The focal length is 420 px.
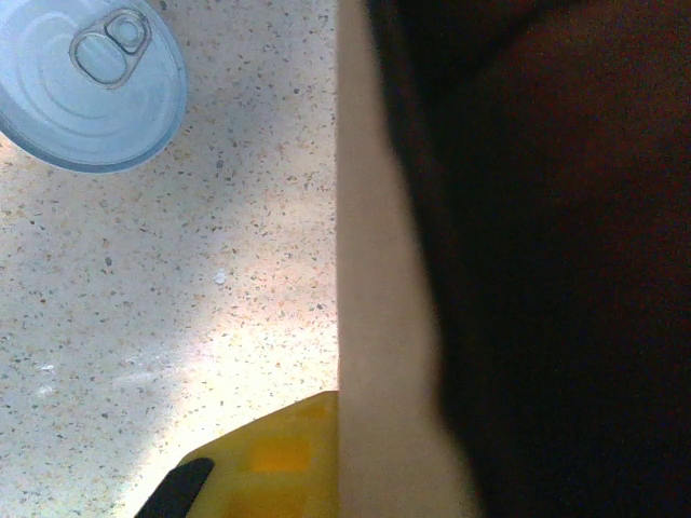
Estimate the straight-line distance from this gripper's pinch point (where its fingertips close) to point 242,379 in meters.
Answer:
0.22

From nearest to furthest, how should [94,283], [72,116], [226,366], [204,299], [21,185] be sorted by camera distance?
[72,116] → [21,185] → [94,283] → [204,299] → [226,366]

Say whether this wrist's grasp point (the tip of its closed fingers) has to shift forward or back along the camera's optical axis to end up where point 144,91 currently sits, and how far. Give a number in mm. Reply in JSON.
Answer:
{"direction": "forward", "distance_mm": 77}

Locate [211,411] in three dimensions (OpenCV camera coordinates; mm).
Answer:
(-95, 108, 295)

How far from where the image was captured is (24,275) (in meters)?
0.23

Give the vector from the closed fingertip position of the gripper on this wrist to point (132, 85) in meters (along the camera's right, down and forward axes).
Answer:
(-0.088, -0.104, 0.075)

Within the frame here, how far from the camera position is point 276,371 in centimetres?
30.4

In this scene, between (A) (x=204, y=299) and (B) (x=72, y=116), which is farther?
(A) (x=204, y=299)

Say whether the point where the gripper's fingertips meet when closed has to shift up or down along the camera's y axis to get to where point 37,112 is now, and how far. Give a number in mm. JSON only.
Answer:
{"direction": "up", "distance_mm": 90}

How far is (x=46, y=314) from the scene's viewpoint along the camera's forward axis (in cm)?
23.9

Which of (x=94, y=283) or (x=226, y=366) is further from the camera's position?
(x=226, y=366)

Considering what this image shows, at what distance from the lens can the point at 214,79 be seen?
23.2 centimetres

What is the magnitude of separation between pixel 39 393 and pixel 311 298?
0.17 m

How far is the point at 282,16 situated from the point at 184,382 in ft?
0.77

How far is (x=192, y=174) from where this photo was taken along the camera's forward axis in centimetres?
24.3

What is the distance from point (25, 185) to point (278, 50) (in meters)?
0.15

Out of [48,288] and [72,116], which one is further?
[48,288]

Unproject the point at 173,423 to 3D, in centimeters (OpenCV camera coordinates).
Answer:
(-11.9, 11.4, 28.8)

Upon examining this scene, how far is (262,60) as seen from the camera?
0.780 feet

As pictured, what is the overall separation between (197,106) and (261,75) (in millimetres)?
41

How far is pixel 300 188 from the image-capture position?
269 millimetres

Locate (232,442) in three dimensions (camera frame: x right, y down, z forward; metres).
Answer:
(-0.018, 0.030, 0.068)

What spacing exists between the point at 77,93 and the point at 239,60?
0.314 feet

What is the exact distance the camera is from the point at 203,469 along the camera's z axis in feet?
0.20

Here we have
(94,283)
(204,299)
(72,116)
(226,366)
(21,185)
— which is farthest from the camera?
(226,366)

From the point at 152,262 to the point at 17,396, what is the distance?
0.11 meters

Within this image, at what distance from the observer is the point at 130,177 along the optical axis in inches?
9.15
